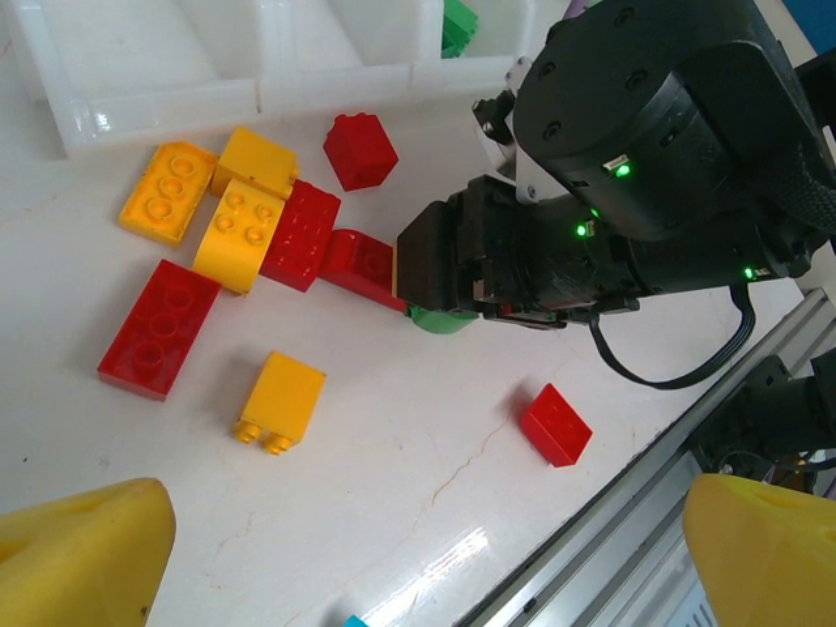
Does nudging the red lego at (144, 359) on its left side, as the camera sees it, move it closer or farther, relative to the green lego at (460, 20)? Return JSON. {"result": "closer"}
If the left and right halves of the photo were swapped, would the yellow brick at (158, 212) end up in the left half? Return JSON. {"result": "no"}
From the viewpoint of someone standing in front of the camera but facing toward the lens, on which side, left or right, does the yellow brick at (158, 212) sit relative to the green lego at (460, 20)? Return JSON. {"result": "right"}
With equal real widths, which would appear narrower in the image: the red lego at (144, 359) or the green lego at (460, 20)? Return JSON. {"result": "the green lego"}
